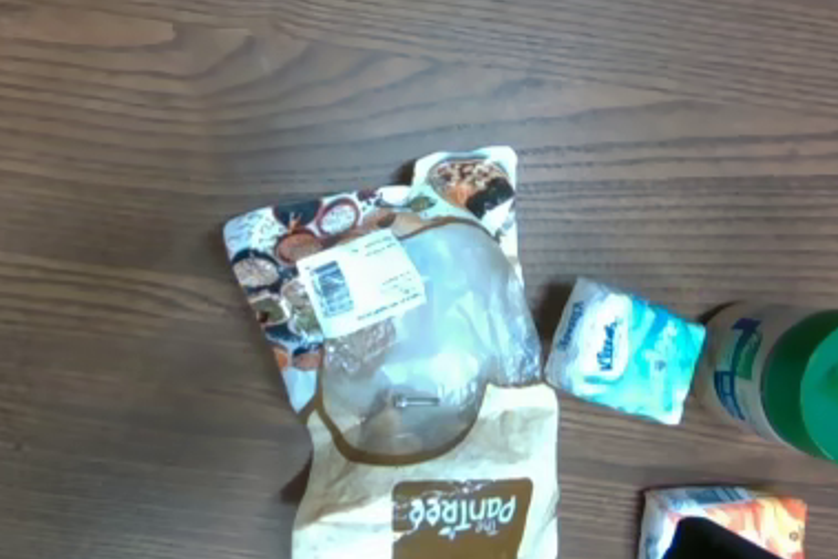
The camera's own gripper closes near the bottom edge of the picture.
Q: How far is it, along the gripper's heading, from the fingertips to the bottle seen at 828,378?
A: 177 mm.
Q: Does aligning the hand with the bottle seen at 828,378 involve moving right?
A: Yes.
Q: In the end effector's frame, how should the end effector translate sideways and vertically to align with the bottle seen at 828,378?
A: 211 mm right and 89 mm down.
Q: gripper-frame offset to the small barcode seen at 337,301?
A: 9 mm right, 70 mm down and 211 mm forward.
